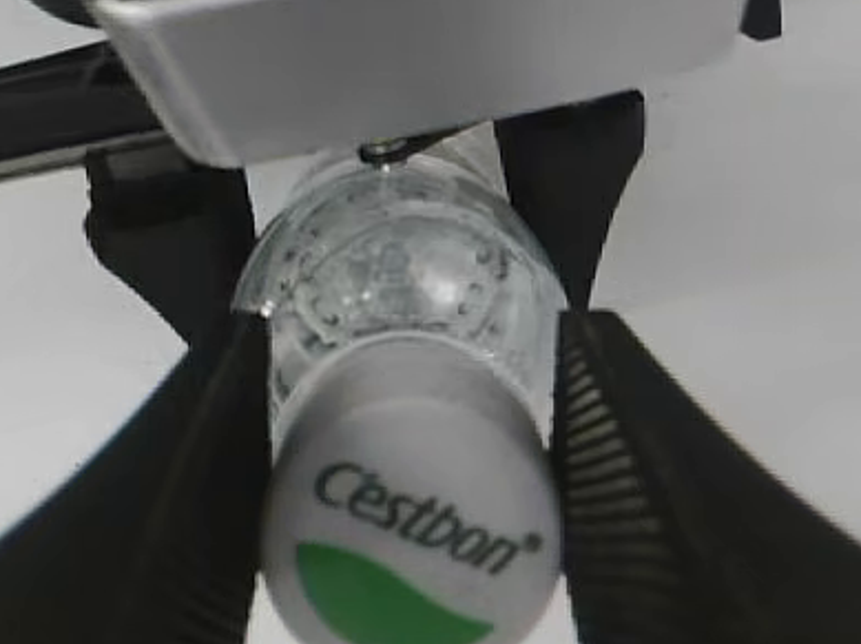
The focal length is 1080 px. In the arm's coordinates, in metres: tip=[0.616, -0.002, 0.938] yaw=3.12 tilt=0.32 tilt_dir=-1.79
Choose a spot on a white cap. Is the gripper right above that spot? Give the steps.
White cap: pixel (406, 552)
Spot straight below the gripper: (417, 395)
Offset right in the picture: about -0.003 m
Offset up in the picture: about -0.011 m
Picture right, in the arm's axes = (cos(yaw), sin(yaw)) = (cos(3.12), sin(3.12)) = (-1.000, 0.022)
Picture up, in the arm's axes = (-sin(yaw), cos(yaw)) = (-0.022, -1.000)
Move = offset right * picture right + offset up * picture up = -0.003 * (-1.000, 0.022) + (-0.011) * (-0.022, -1.000) = (0.003, 0.011) m
New position = tip + move = (0.616, -0.002) + (0.003, 0.011) = (0.619, 0.009) m
Distance to move = sqrt(0.003^2 + 0.011^2) = 0.011 m
Lined up (within 0.02 m)? 0.011 < 0.02, so yes
